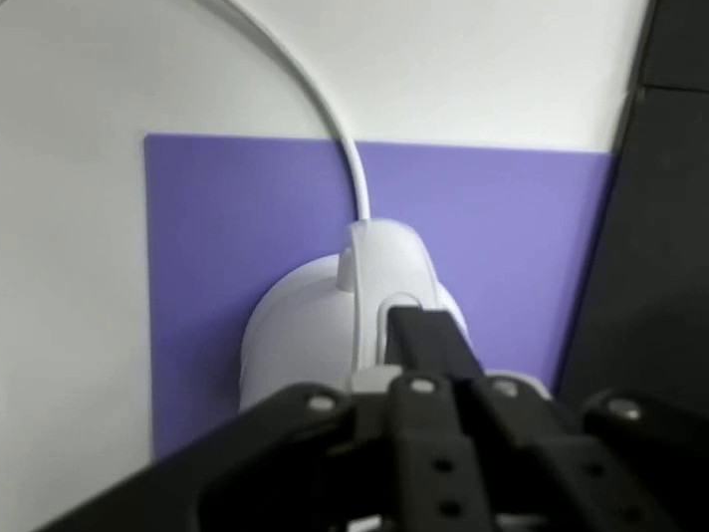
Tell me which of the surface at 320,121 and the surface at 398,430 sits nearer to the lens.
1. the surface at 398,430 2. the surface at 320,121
1
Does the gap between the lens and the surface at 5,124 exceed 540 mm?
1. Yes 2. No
2
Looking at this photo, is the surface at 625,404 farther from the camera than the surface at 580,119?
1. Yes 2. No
2
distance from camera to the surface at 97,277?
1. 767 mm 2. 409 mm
2
